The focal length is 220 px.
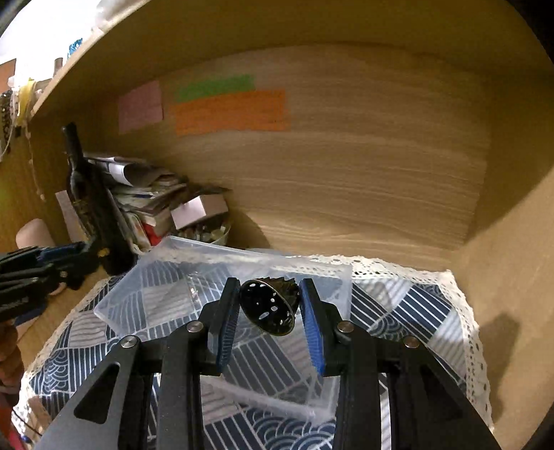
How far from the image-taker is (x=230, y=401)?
0.162 metres

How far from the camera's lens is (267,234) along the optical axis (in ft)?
1.294

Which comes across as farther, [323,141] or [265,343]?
[323,141]

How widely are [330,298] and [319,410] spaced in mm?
179

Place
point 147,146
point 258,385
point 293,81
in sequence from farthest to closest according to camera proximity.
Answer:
point 147,146 → point 293,81 → point 258,385

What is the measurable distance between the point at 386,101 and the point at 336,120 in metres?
0.075

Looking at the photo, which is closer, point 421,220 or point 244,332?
point 244,332

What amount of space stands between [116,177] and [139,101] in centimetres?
17.6

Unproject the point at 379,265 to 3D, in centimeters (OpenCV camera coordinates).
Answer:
(14.9, 5.8, 29.3)

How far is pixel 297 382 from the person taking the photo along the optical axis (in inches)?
7.21

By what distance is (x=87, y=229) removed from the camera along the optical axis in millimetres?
267

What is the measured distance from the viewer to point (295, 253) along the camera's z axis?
39.5 centimetres

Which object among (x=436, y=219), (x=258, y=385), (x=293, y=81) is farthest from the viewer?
(x=436, y=219)

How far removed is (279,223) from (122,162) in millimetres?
282

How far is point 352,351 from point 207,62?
0.380 m

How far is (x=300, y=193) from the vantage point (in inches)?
13.29

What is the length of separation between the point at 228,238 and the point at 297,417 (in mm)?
335

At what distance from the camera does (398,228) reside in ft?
1.022

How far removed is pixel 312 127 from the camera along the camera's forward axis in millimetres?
281

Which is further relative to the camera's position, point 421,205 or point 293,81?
point 421,205

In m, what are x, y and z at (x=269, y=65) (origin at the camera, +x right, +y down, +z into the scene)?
(-0.008, -0.221, 0.248)

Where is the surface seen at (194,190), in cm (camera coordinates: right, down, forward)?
(-13.3, -5.7, 34.0)

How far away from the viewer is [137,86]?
0.308m
